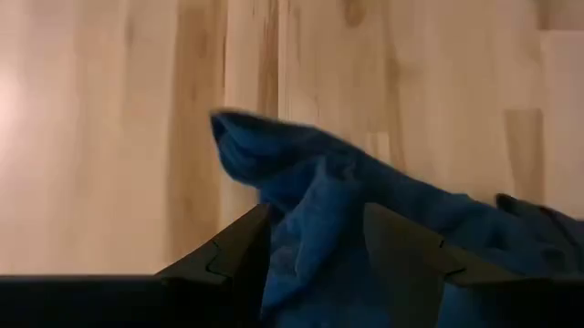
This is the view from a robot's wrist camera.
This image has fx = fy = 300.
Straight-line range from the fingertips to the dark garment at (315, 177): 9.2 centimetres.
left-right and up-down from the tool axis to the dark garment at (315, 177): 0.4 centimetres right / 2.0 centimetres down.
